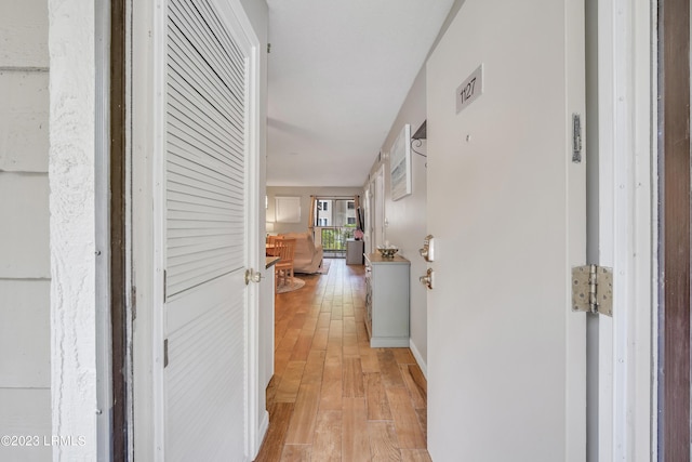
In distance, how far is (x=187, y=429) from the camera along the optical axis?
77 cm

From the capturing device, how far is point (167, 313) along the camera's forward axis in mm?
675

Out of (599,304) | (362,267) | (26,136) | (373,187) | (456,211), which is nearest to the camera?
(26,136)

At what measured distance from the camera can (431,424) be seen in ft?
4.20

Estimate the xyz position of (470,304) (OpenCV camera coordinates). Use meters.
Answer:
(0.43, 0.25, 0.95)

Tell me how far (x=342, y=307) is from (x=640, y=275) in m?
3.52

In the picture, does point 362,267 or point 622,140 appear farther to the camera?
point 362,267

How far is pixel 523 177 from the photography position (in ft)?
2.31

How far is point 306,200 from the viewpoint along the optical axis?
898cm

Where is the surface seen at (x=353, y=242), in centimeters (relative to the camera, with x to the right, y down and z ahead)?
(21, 35, 810)

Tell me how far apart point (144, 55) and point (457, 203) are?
0.98m

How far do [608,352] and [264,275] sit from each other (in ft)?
4.82

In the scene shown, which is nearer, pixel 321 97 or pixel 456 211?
pixel 456 211

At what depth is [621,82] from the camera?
53 cm

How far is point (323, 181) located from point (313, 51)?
6024 millimetres

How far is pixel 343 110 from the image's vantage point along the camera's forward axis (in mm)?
3004

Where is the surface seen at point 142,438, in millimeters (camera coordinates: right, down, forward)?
(-409, 417, 555)

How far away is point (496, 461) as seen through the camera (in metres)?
0.80

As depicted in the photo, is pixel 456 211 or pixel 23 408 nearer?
pixel 23 408

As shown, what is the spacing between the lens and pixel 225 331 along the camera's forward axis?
1045 mm

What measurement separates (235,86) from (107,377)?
1067mm

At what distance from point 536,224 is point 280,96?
2.61 metres

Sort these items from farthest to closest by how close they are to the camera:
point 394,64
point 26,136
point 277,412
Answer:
1. point 394,64
2. point 277,412
3. point 26,136
